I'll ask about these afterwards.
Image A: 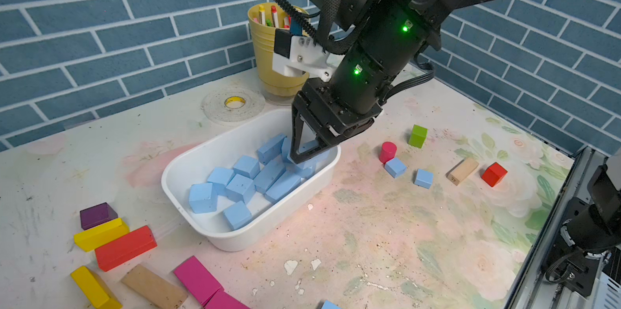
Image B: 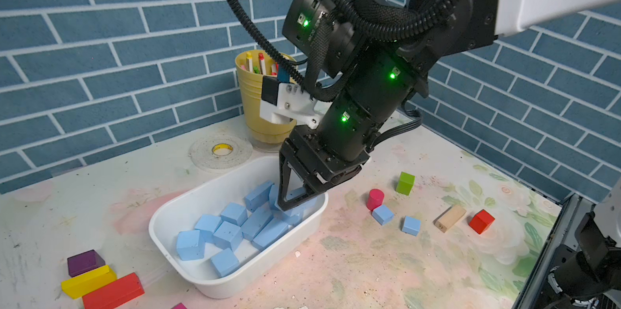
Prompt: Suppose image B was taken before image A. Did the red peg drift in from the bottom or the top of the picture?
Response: The bottom.

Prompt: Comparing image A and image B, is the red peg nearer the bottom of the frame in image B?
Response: Yes.

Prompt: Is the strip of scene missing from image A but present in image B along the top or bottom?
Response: Top.

